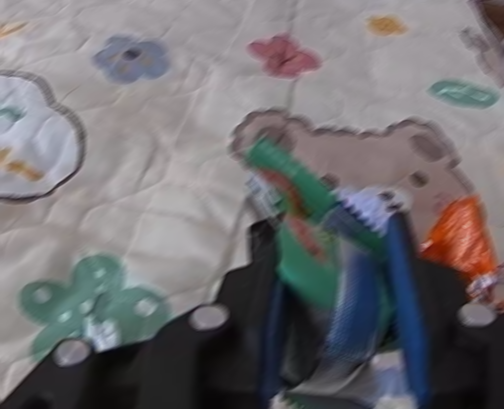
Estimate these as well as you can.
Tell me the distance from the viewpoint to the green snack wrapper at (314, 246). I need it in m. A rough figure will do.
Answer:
It's roughly 0.11 meters from the lens.
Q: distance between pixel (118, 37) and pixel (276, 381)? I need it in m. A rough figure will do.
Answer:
Close to 0.45 meters.
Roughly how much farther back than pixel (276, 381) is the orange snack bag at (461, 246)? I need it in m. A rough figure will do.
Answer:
0.21 meters more distance.
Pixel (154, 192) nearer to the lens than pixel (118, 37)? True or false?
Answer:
True.
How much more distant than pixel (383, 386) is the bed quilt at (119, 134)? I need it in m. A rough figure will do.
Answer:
The bed quilt at (119, 134) is 0.10 meters farther back.
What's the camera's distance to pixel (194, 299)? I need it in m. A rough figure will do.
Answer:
About 0.29 meters from the camera.
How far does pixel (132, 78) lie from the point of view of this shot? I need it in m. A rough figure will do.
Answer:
About 0.42 meters from the camera.
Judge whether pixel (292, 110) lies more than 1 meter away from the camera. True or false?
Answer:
False.
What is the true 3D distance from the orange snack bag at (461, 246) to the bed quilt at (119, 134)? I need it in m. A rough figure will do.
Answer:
Best guess: 0.28 meters.
